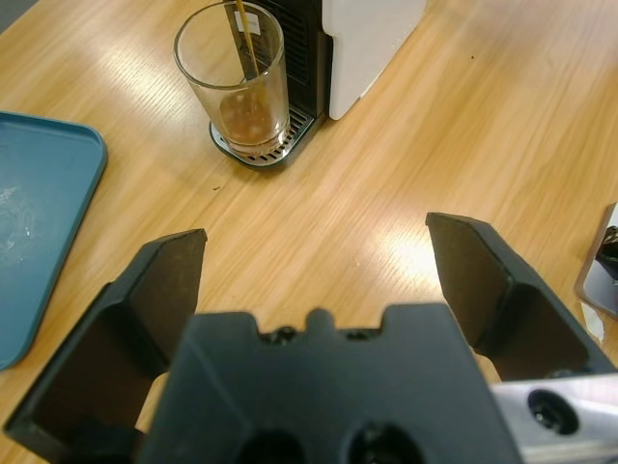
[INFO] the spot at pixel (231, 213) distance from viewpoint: 0.27 metres.
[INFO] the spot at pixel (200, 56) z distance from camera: 0.21 metres.
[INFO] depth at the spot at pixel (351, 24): 0.20 metres.
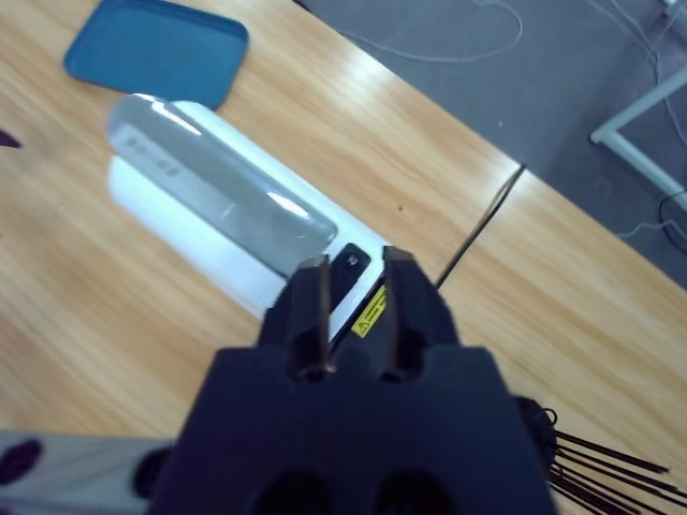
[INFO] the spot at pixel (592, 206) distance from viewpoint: 1.44 metres.
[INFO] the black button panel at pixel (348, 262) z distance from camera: 0.21 metres.
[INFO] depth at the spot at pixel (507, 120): 1.48 metres.
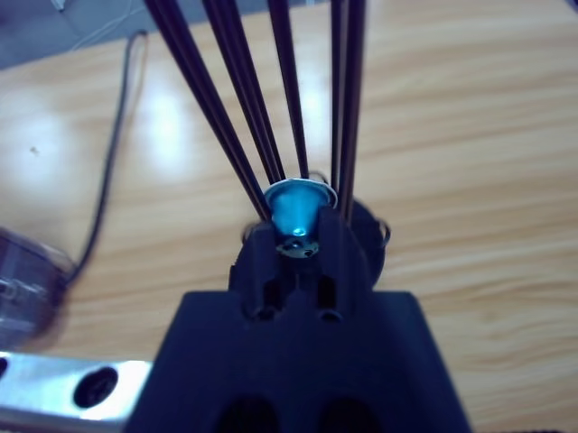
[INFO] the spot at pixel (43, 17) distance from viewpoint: 1.99 metres.
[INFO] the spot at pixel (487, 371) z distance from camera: 0.18 metres.
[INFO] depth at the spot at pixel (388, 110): 0.28 metres.
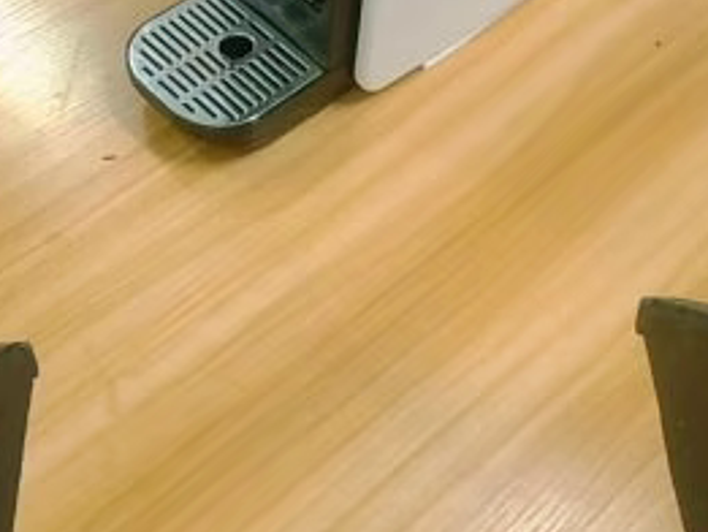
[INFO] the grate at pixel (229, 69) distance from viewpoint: 0.42 metres.
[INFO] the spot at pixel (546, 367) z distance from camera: 0.37 metres.
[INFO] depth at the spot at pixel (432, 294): 0.39 metres.
